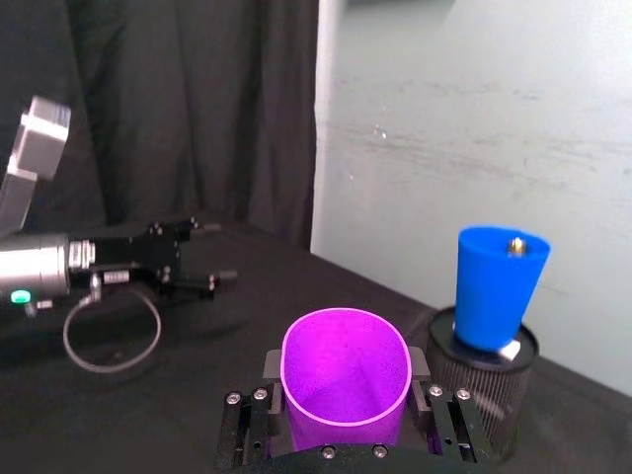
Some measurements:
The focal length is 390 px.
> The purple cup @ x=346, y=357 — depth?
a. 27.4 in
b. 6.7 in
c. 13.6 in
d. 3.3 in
b
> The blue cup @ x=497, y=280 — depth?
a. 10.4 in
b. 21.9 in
a
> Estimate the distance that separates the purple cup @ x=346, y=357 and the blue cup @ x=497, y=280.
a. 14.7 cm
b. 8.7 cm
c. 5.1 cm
a
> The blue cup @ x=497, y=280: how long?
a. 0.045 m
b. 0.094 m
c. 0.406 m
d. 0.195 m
b
